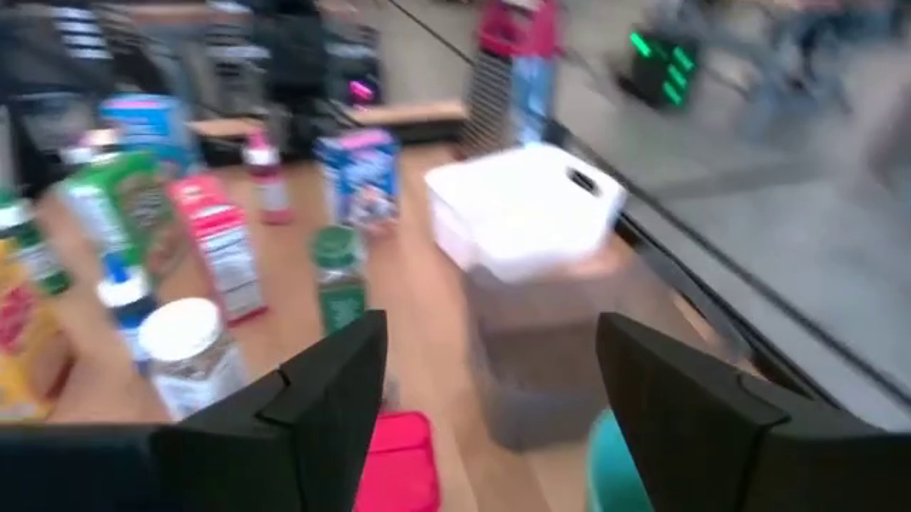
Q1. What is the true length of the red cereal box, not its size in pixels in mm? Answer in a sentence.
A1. It's 137 mm long.

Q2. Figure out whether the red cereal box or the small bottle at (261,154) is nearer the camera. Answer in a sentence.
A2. The red cereal box sits closer.

